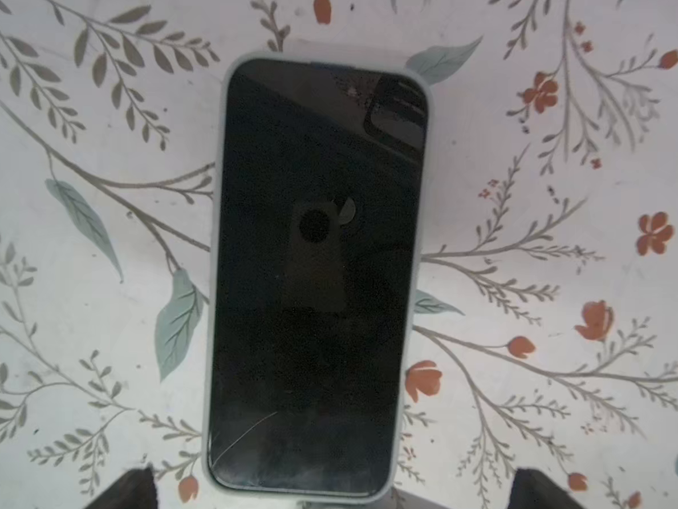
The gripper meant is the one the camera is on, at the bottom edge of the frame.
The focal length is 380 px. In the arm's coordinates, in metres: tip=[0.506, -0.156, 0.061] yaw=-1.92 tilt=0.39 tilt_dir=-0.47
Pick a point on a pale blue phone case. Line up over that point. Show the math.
Pale blue phone case: pixel (303, 495)
Spot straight below the gripper: (323, 405)
Error right in the picture ~ -0.007 m
Error up in the picture ~ -0.036 m
Picture right, in the arm's axes = (cos(yaw), sin(yaw)) = (cos(-1.92), sin(-1.92)) = (-0.342, -0.940)
Picture up, in the arm's axes = (-sin(yaw), cos(yaw)) = (0.940, -0.342)
Move = error right * picture right + error up * picture up = -0.007 * (-0.342, -0.940) + (-0.036) * (0.940, -0.342) = (-0.031, 0.019) m
Target = tip + move = (0.506, -0.156) + (-0.031, 0.019) = (0.475, -0.137) m
Length of the move = sqrt((-0.031)**2 + 0.019**2) = 0.036 m
Lined up before moving (within 0.02 m)? 0.036 >= 0.02, so no
